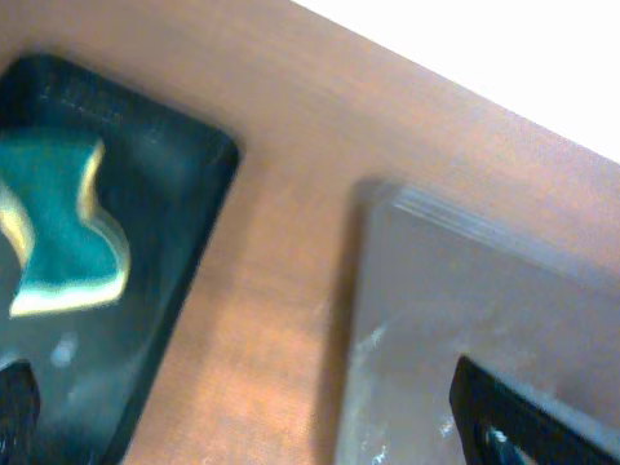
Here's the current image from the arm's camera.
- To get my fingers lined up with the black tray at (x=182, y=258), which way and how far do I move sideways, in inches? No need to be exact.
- 2in to the left
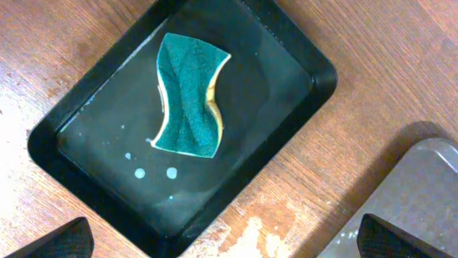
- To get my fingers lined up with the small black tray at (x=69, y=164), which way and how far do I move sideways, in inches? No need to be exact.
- 7in to the left
